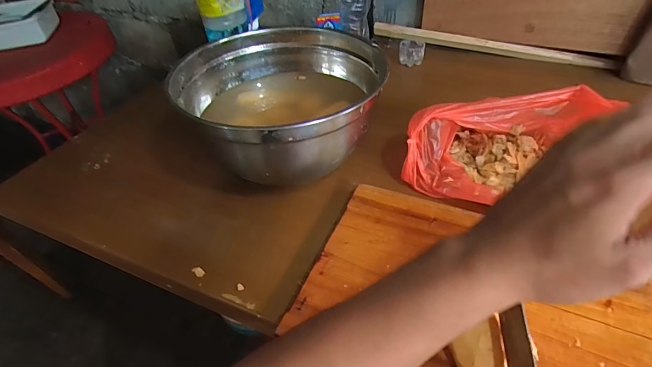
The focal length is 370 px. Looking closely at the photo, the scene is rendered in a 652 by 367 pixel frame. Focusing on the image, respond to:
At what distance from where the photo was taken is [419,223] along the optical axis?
0.49 metres

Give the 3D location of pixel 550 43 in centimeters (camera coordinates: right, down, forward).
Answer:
(50.7, -31.6, 84.8)

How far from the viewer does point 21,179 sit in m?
0.64

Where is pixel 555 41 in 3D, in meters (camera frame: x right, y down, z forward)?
(0.516, -0.318, 0.841)

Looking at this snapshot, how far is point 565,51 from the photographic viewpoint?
2.775 feet

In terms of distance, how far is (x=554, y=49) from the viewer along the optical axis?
85.1 centimetres

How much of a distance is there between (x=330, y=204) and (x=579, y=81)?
672 mm

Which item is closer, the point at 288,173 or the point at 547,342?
the point at 547,342

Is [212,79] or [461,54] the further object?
[461,54]

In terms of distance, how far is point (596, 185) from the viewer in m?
0.22

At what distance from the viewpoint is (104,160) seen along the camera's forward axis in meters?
0.67

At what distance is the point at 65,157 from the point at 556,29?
103.8 centimetres

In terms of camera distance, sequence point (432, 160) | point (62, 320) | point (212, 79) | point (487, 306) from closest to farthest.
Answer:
point (487, 306), point (432, 160), point (212, 79), point (62, 320)

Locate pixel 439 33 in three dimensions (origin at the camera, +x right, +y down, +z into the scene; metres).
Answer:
(0.281, -0.371, 0.930)

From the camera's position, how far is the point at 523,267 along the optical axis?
0.23 m

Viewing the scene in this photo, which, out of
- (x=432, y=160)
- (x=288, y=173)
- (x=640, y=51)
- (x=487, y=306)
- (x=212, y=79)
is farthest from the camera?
(x=640, y=51)

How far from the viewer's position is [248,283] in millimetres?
466

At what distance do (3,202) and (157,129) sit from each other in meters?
0.27

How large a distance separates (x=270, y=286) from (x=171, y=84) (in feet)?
1.06

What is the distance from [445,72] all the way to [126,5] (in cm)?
139.8

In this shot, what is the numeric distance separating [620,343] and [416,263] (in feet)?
0.88

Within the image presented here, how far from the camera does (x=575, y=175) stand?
233mm

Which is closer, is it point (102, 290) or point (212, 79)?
point (212, 79)
